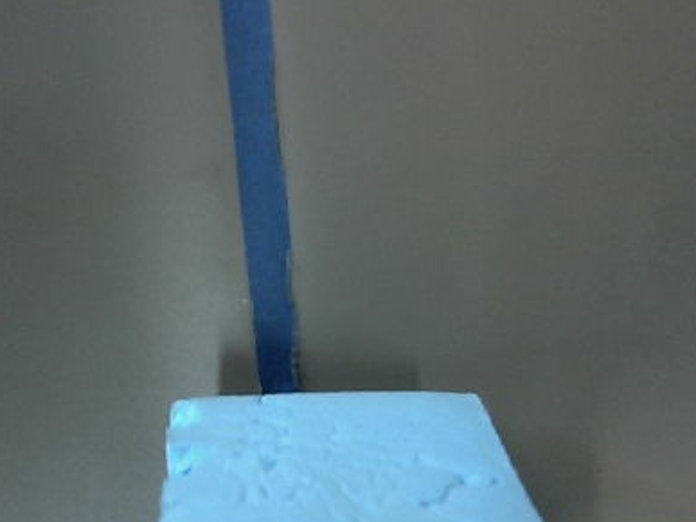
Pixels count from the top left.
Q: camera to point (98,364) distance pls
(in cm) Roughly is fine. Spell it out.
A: Seventeen centimetres
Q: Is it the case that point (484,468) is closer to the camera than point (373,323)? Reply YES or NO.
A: YES
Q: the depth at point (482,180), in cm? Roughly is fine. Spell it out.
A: Sixteen centimetres
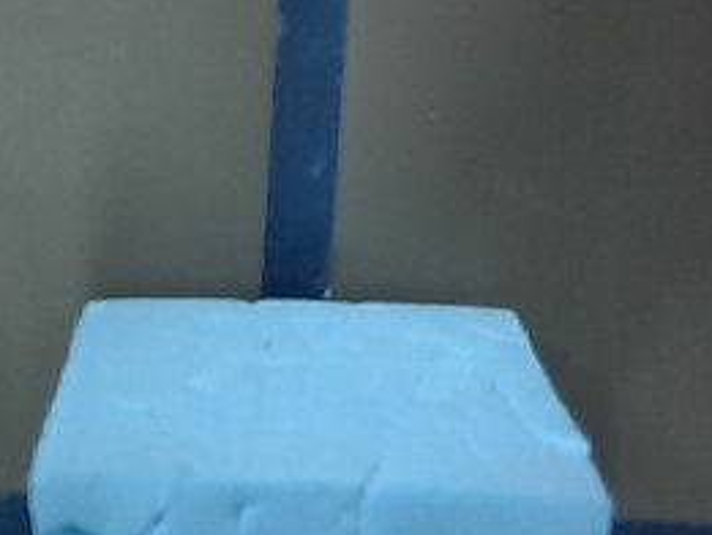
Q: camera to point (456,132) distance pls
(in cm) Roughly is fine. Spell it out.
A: Nineteen centimetres
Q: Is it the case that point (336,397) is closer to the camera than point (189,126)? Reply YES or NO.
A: YES
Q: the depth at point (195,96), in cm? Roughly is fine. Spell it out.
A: Eighteen centimetres
